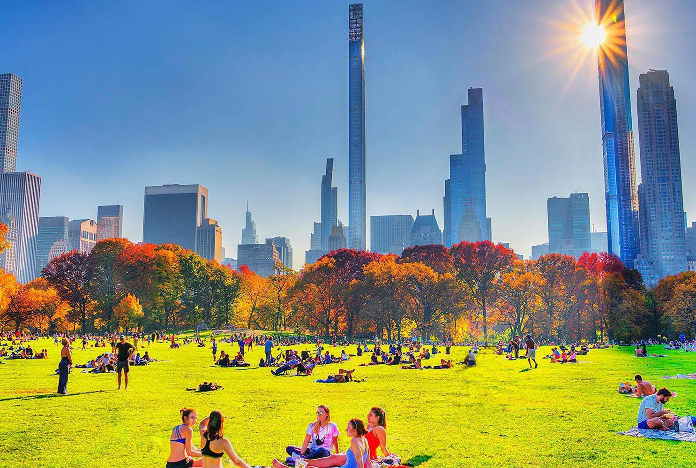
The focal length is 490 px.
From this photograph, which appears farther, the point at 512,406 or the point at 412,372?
the point at 412,372

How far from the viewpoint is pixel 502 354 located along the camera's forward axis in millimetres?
40546

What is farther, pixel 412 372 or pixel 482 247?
pixel 482 247

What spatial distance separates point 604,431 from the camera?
11.2m

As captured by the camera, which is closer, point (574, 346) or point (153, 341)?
point (574, 346)

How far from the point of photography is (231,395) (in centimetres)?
1742

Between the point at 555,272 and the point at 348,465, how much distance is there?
60628 millimetres

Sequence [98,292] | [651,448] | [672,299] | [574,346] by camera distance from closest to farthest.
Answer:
[651,448] < [574,346] < [672,299] < [98,292]

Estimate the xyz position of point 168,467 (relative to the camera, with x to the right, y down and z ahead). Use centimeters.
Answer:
(-303, 397, 835)

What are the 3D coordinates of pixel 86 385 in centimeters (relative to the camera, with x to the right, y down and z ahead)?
(-1053, 613, 2004)

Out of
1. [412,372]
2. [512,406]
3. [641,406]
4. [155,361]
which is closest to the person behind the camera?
[641,406]

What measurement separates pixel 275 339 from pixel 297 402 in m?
46.5

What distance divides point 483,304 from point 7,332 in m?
61.0

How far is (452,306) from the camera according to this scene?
59.9 metres

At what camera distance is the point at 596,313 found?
60.7 metres

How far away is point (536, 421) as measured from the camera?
12.4 meters

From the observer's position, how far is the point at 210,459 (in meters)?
7.79

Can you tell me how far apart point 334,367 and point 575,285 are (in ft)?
147

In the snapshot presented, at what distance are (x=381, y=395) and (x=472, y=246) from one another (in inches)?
2284

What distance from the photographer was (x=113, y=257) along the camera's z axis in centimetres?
7392

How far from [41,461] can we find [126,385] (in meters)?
9.69

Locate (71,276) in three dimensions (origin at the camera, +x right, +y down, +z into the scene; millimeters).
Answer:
(-40732, 6322, 73469)

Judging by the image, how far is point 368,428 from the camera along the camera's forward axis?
9575mm
